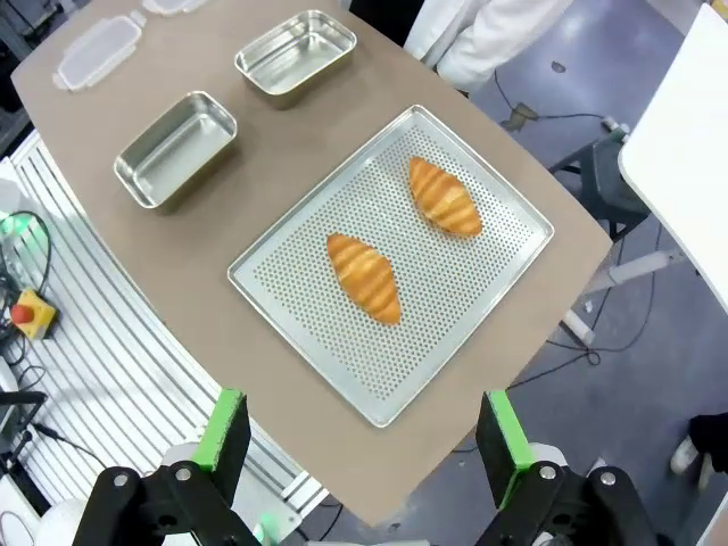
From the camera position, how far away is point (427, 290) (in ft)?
1.900

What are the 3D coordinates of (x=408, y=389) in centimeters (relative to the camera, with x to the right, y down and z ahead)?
(6.0, 14.8, 54.8)

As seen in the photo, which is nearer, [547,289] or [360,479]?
[360,479]

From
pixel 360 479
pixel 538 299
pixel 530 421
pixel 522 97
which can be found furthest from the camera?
pixel 522 97

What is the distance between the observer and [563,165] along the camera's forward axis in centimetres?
143.2

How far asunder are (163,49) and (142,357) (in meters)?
0.583

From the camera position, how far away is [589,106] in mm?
1737

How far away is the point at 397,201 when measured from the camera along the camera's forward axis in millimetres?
603

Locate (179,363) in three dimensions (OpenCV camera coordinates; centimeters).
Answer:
(-32.9, 14.5, 66.8)

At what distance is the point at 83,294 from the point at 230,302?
380 millimetres

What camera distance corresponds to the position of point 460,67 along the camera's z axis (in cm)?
68.2

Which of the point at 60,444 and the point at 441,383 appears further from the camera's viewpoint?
the point at 60,444

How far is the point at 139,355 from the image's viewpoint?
66.4cm

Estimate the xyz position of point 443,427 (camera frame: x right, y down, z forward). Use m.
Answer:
(0.109, 0.204, 0.545)

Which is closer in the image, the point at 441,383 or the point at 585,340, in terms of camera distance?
the point at 441,383

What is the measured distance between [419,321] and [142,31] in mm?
777

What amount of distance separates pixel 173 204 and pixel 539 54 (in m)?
2.009

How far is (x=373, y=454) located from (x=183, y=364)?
370 mm

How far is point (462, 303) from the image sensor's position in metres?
0.579

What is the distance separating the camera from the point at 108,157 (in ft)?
1.917

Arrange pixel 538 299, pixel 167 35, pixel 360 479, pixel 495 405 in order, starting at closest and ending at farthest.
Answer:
pixel 495 405 < pixel 360 479 < pixel 538 299 < pixel 167 35

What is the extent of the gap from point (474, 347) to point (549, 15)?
0.550 meters

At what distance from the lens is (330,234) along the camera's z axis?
565 millimetres
